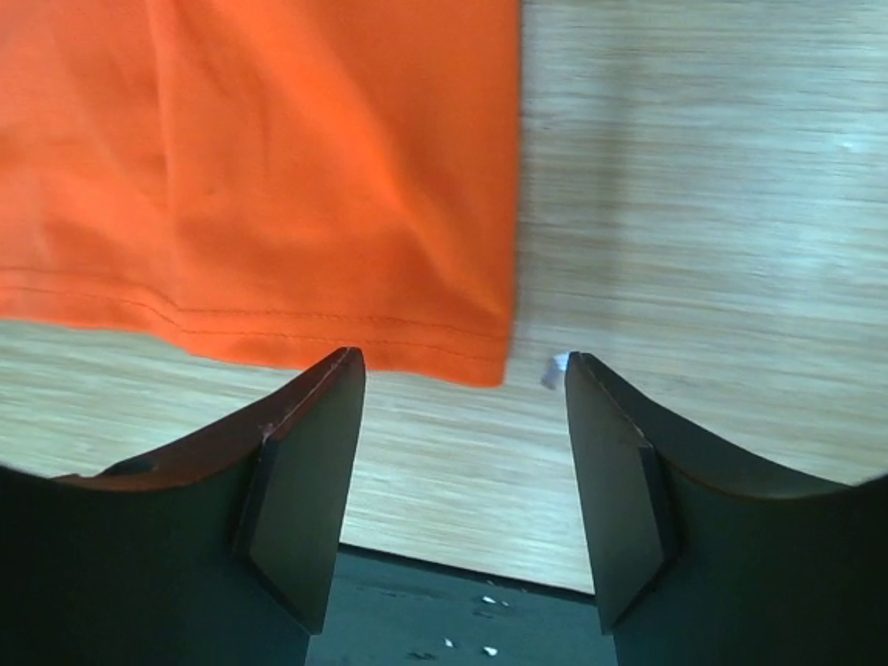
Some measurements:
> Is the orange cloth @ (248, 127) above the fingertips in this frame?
yes
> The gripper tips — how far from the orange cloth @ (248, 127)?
8.9 cm
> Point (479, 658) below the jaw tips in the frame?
yes
